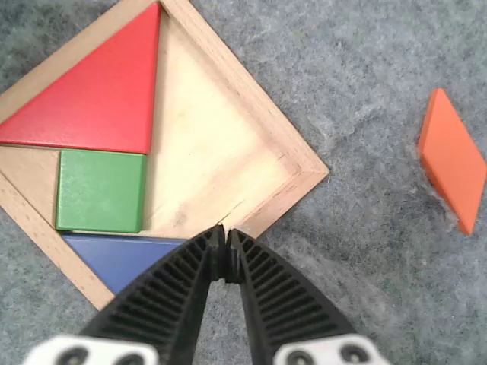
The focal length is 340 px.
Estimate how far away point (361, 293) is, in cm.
17.6
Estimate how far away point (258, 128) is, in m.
0.170
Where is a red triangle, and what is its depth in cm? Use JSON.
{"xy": [106, 99], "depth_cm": 15.8}
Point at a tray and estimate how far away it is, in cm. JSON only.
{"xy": [259, 106], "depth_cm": 16.9}
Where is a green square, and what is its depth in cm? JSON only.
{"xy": [100, 190], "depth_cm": 15.6}
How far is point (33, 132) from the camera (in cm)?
15.4
